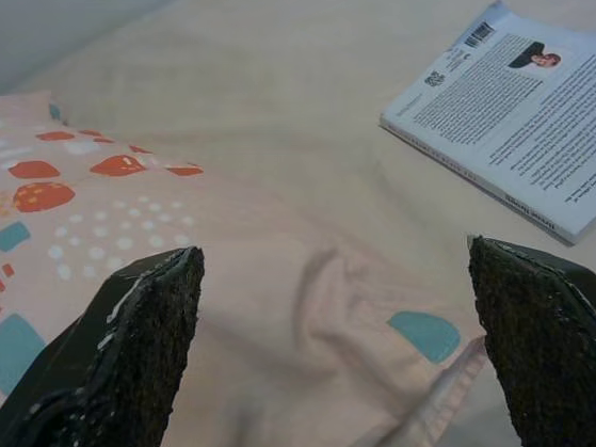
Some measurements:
[request] I'd like the distance from the camera to the spot at (468,114). No need to be exact.
[reply] 35cm
[request] Determine the distance from the spot at (353,363) to the spot at (518,189). No need to be exact.
[reply] 18cm
[request] What margin of depth does the spot at (76,56) have over the spot at (129,310)? No need to be exact.
[reply] 79cm
[request] Is the spot at (419,92) more than 60cm from where the picture was taken? Yes or no?
[reply] no
